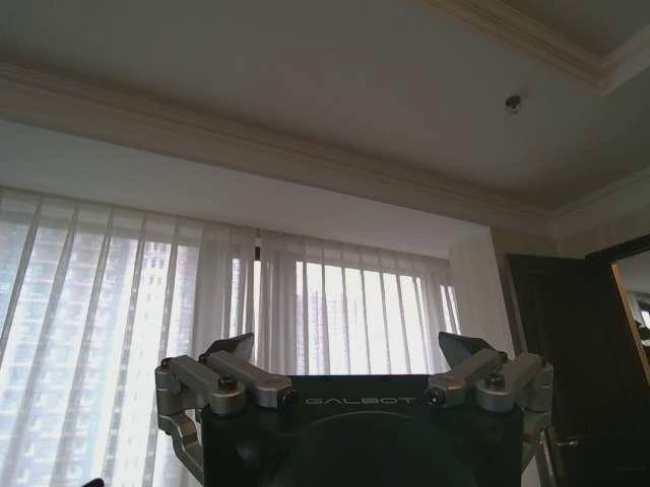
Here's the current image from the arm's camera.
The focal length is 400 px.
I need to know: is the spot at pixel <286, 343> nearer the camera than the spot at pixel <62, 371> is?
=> no
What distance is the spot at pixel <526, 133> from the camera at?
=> around 2.13 m
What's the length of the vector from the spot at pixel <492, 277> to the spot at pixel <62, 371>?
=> around 2.56 m
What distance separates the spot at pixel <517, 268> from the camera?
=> around 2.45 m
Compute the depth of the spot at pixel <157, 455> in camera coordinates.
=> around 2.15 m
